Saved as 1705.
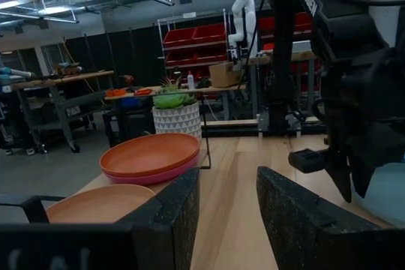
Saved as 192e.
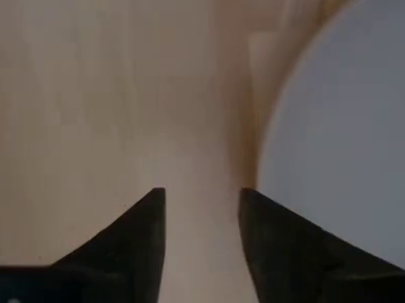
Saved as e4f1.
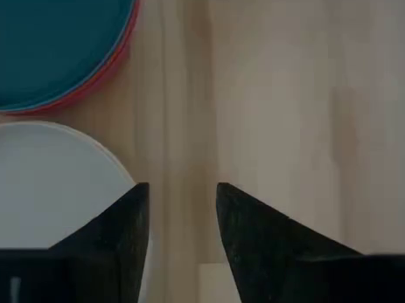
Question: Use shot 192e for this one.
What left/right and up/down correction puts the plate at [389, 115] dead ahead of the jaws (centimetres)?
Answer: right 10.5 centimeters, up 1.1 centimeters

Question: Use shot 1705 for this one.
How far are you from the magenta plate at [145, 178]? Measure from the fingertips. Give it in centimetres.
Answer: 34.9 centimeters

